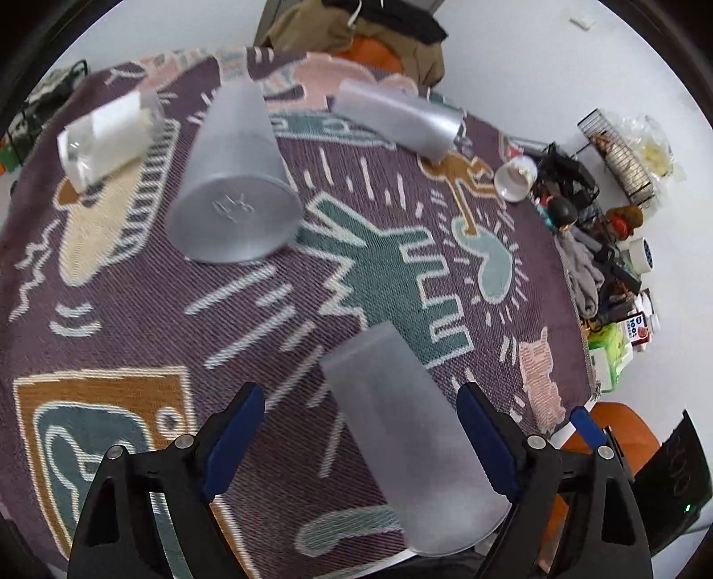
**As seen in the photo, which lies farther from the camera: the surface at (x=338, y=102) or the surface at (x=415, y=163)?**
The surface at (x=415, y=163).

**Locate the patterned tabletop and estimate the distance from the camera (mm).**
(x=134, y=312), 145 millimetres

